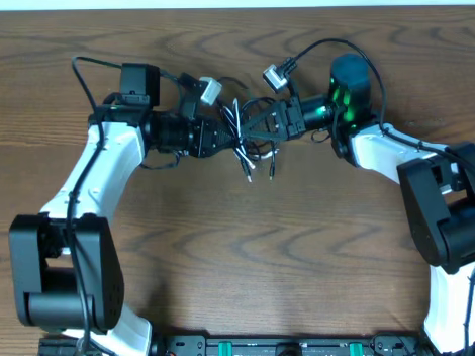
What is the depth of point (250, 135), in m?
0.780
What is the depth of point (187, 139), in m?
0.738
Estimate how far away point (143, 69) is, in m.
0.678
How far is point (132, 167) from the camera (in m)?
0.598
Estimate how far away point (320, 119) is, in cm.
76.6
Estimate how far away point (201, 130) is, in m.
0.723
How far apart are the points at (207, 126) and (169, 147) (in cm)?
6.9
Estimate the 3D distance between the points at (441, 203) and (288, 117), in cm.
32.7
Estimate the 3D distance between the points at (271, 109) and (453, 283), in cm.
38.2
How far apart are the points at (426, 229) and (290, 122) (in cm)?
32.5
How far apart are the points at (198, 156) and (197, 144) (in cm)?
2.0
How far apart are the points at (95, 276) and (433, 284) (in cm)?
43.4
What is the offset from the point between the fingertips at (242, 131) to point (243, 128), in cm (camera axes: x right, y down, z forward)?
0.2, -0.5, -0.4
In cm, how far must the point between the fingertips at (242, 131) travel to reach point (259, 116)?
3.9
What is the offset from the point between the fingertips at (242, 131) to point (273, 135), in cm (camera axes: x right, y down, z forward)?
5.3, 0.6, -1.5
